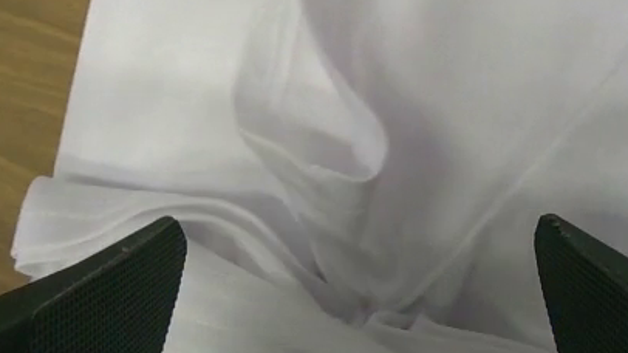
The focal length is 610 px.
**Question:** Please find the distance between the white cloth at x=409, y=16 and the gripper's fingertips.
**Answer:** 6.4 centimeters

